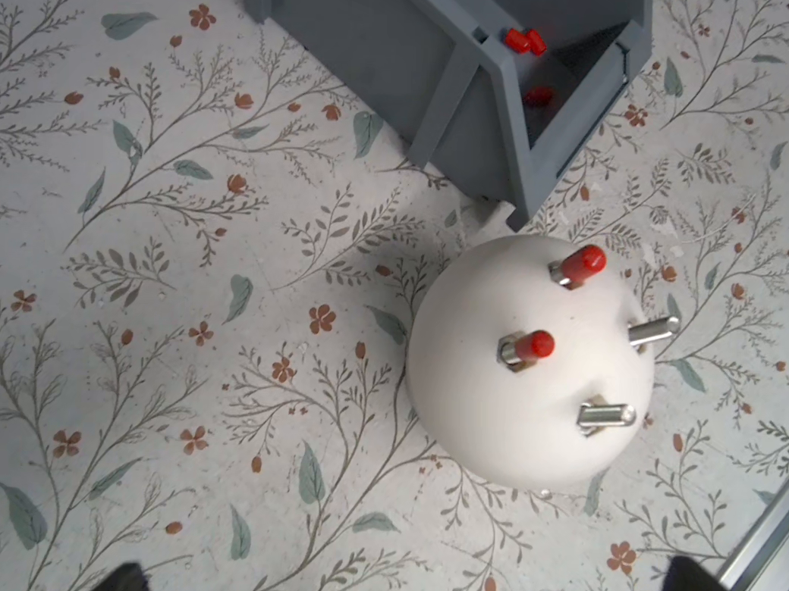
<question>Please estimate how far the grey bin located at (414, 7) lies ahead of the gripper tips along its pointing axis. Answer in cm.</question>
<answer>Approx. 21.0cm.</answer>
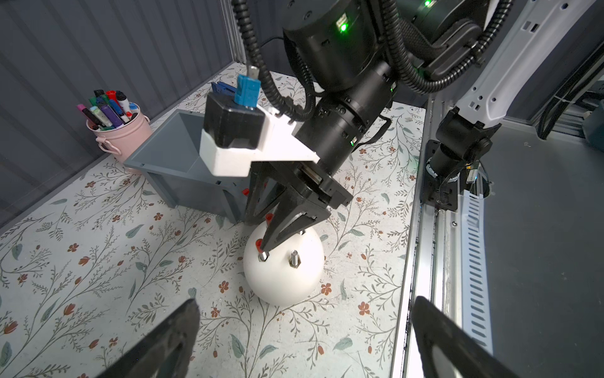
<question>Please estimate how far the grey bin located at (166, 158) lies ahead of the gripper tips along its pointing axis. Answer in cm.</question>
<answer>Approx. 34.2cm.</answer>
